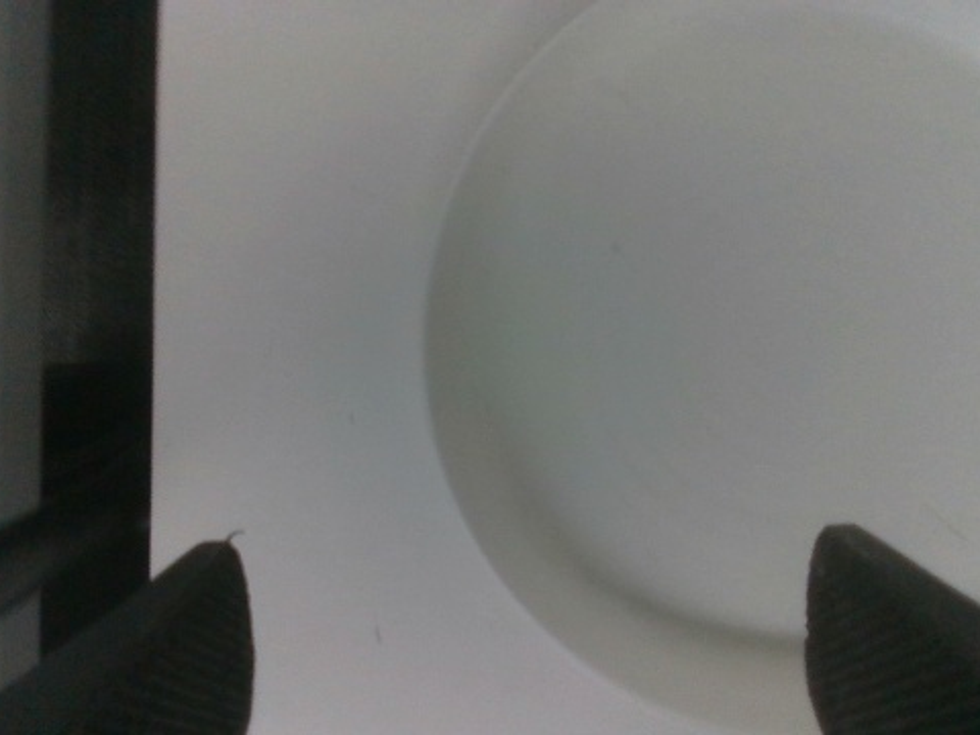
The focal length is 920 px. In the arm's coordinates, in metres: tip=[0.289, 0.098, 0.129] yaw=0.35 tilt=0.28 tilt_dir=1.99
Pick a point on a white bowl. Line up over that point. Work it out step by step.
White bowl: at (801, 350)
Spot straight below the gripper: (526, 438)
Error right in the picture ≈ 0.067 m
Error up in the picture ≈ 0.019 m
Picture right, in the arm's axes = (cos(yaw), sin(yaw)) = (cos(0.35), sin(0.35)) = (0.939, 0.343)
Picture up, in the arm's axes = (-sin(yaw), cos(yaw)) = (-0.343, 0.939)
Move = error right × picture right + error up × picture up = 0.067 × (0.939, 0.343) + 0.019 × (-0.343, 0.939) = (0.056, 0.041) m
Goal = tip + move = (0.289, 0.098) + (0.056, 0.041) = (0.345, 0.139) m
Distance to move = √(0.056² + 0.041²) = 0.069 m
Already lined up (within 0.02 m)? 0.069 ≥ 0.02, so no
